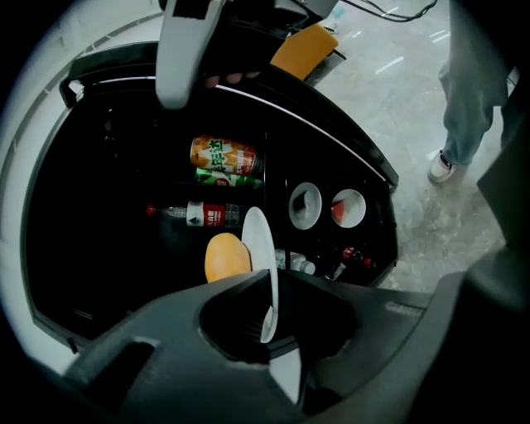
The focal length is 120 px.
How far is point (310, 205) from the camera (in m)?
0.36
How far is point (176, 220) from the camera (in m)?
0.27
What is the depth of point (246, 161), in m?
0.22
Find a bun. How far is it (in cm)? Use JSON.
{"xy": [226, 257], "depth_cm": 13.4}
